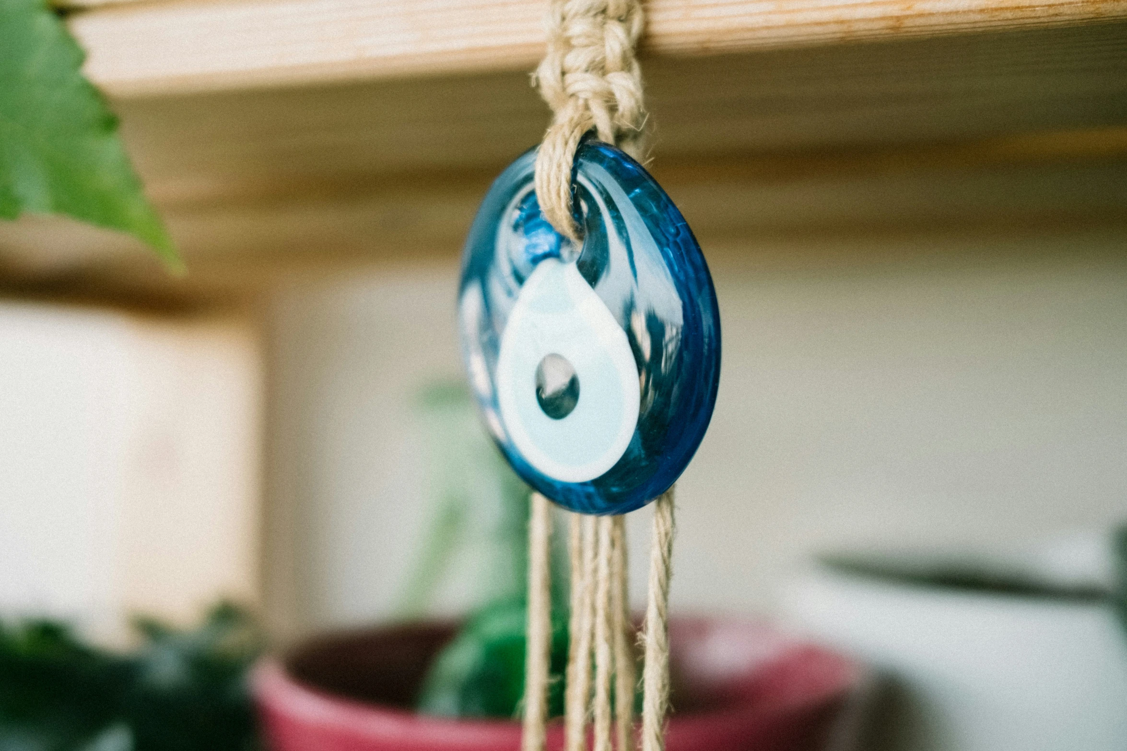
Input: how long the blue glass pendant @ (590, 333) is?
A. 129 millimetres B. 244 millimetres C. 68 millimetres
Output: C. 68 millimetres
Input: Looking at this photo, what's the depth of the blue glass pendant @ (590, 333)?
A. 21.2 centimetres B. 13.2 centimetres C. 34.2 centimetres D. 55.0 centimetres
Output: A. 21.2 centimetres
